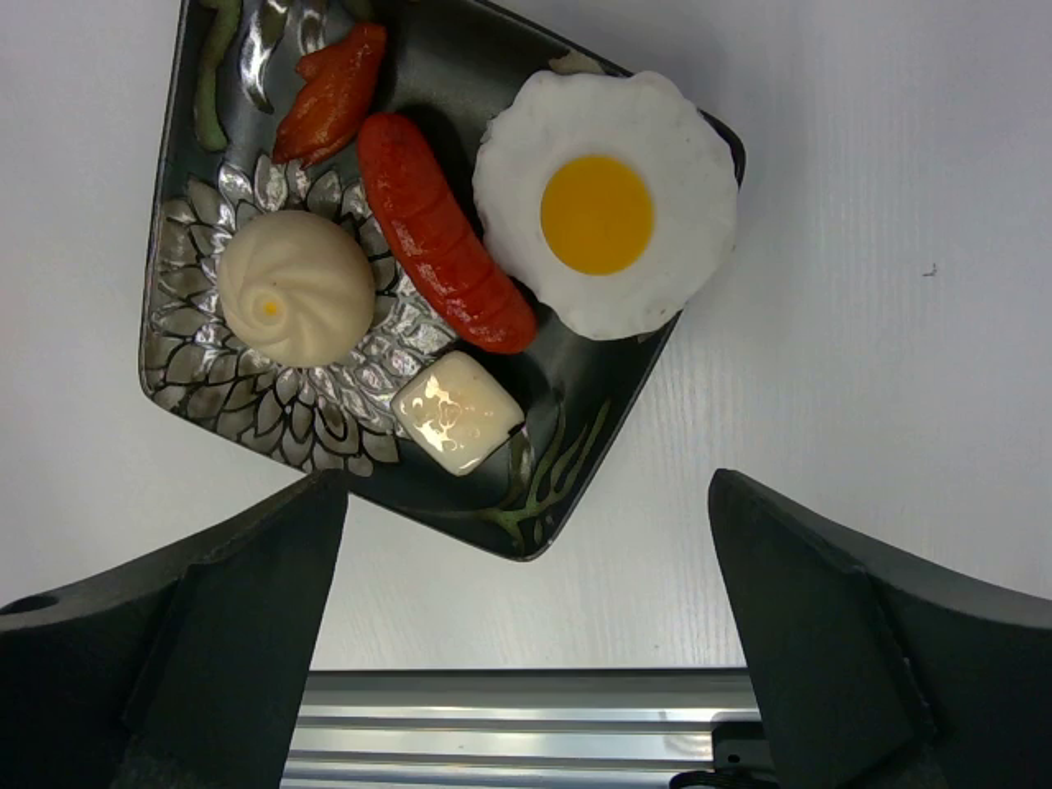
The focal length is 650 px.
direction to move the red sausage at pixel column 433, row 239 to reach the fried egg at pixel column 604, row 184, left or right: right
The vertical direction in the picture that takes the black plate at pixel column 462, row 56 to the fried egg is down.
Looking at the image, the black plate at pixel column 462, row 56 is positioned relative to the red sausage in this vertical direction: up.
